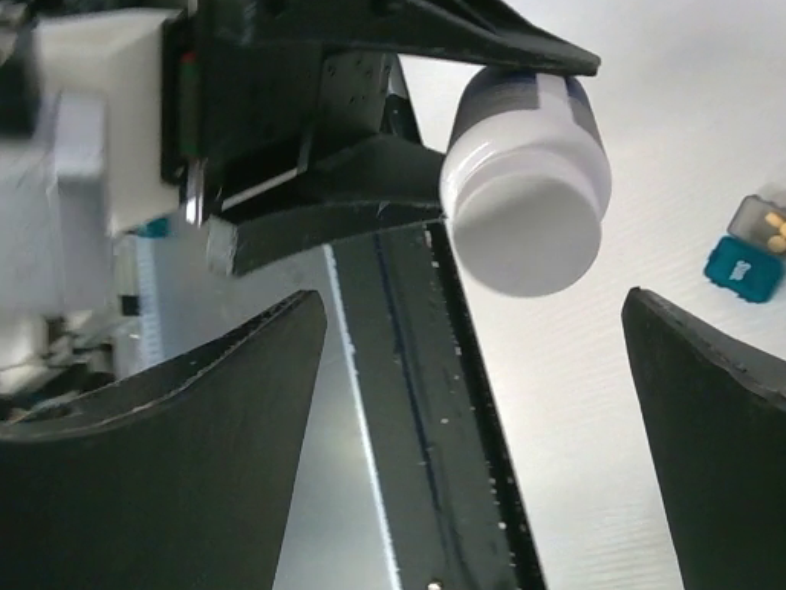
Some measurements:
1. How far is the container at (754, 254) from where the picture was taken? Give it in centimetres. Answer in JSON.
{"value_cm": 34.7}
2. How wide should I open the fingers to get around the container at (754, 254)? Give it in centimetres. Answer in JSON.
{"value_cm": 4.0}
